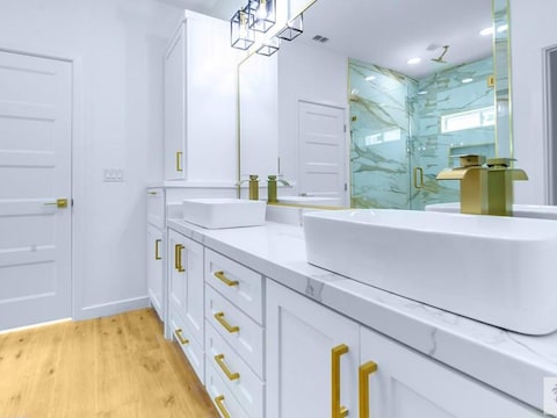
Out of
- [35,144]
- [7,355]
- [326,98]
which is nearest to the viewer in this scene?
[326,98]

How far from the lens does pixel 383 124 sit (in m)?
1.20

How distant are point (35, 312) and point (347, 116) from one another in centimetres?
239

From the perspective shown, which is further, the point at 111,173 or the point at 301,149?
the point at 111,173

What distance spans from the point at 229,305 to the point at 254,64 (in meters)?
1.62

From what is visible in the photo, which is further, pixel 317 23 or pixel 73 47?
pixel 73 47

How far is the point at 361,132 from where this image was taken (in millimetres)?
1282

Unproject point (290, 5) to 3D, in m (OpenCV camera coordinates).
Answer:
(0.06, -1.11, 1.76)

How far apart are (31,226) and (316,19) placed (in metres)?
2.22

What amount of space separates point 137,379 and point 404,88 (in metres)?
1.77

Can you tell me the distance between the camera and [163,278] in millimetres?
1942

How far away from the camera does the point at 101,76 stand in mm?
2327

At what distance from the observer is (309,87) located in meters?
1.55

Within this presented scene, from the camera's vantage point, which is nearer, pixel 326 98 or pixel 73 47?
pixel 326 98

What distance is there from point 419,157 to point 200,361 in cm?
119

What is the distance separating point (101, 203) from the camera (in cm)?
234

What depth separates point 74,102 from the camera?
2.21 metres

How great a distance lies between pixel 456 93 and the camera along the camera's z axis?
985 mm

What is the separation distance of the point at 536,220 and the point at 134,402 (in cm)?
163

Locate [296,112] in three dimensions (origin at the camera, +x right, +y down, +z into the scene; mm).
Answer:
(86, -491, 1633)

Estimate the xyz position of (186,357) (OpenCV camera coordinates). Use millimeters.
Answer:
(-512, 814, 1737)

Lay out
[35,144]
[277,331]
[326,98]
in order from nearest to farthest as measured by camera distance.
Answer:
[277,331], [326,98], [35,144]

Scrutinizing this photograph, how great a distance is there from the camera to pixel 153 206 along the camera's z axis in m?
2.28
